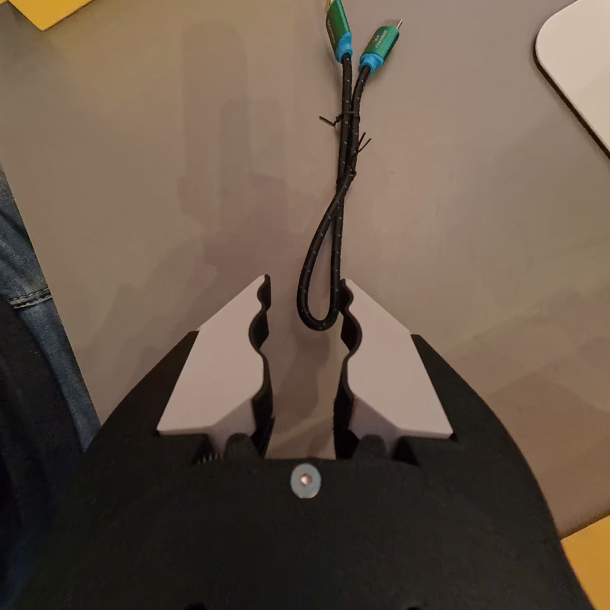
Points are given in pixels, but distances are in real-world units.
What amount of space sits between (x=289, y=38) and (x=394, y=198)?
6.22 inches

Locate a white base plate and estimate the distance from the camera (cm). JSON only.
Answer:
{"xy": [581, 72], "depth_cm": 18.2}

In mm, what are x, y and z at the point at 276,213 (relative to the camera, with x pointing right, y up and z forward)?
(-21, 69, 194)

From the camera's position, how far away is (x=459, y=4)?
197 millimetres

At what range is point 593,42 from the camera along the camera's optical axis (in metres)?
0.183

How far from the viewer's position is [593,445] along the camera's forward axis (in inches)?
6.41

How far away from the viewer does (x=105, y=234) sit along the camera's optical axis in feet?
0.663

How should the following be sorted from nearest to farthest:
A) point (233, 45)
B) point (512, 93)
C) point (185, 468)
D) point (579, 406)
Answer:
1. point (185, 468)
2. point (579, 406)
3. point (512, 93)
4. point (233, 45)

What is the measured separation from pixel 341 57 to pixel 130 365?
27.3 cm

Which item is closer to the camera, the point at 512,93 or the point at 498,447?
the point at 498,447

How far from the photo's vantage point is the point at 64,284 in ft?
0.658

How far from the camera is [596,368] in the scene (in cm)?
16.7

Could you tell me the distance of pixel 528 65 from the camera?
0.189m

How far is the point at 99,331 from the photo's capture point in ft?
0.640

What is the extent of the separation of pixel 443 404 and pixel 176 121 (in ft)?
0.865

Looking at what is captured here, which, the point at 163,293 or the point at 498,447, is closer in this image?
the point at 498,447

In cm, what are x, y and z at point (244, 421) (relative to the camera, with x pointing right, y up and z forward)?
(-1.6, -3.1, 6.8)

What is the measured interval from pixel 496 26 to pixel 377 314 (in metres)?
0.260

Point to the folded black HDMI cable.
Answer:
(318, 290)
